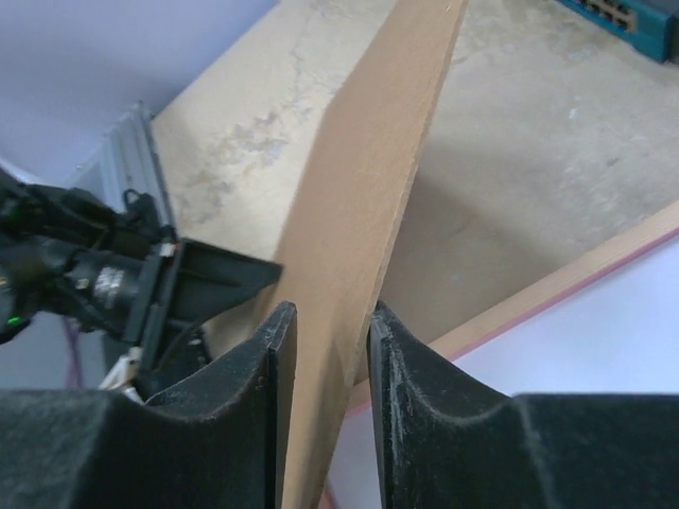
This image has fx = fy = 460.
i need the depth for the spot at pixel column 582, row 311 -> The spot at pixel column 582, row 311 sits about 29.8 centimeters away.
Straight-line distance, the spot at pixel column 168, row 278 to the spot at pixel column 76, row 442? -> 32.0 centimeters or so.
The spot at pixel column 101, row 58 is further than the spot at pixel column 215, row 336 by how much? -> Close to 18.1 centimeters.
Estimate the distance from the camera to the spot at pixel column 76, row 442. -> Roughly 3.1 centimeters from the viewpoint.
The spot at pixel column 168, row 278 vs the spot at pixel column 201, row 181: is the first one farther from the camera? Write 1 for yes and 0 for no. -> 0
